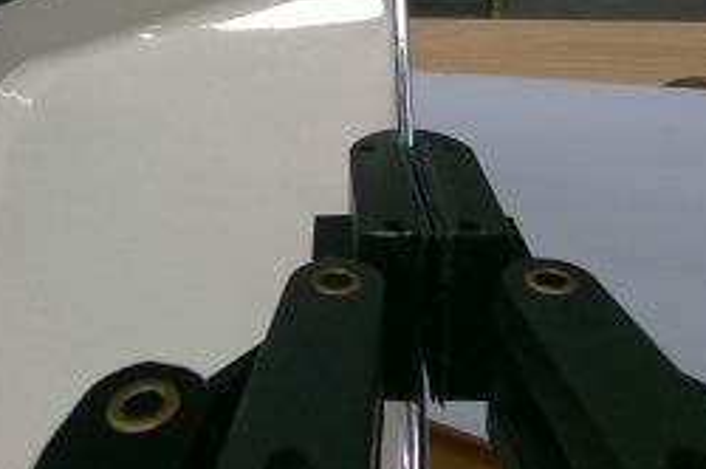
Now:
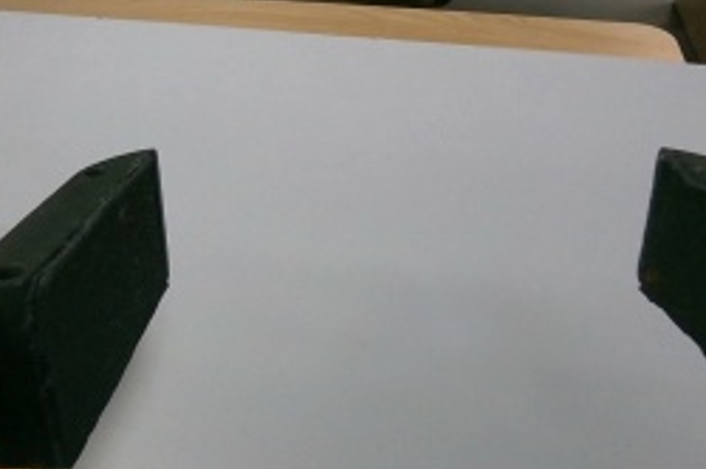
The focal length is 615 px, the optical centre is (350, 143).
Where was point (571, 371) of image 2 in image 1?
out of view
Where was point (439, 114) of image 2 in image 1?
out of view
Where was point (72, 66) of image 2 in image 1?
hidden
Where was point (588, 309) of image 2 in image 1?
out of view
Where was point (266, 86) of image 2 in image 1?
[697, 179]
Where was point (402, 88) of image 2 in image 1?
out of view
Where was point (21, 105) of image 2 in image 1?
hidden
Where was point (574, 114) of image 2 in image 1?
out of view
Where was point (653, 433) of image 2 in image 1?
out of view
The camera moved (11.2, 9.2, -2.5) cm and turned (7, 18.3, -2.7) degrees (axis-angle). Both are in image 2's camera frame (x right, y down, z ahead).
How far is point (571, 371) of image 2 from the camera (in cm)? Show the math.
In image 1: out of view, so can't triangulate
Depth by eye ~ 19.3 cm
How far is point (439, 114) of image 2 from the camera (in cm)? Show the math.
In image 1: out of view, so can't triangulate
Depth by eye ~ 31.6 cm
